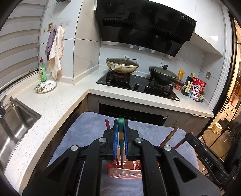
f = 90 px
How far back from the lens is the stove at <135, 86>? Give it in centimetres. 76.8cm
How much is the distance from the patterned plate at <45, 86> to the pink perforated holder at <125, 172>? Give it in centimetres. 75.6cm
How far does the camera sit from the patterned plate at <45, 86>? Give it in centimetres. 54.7cm
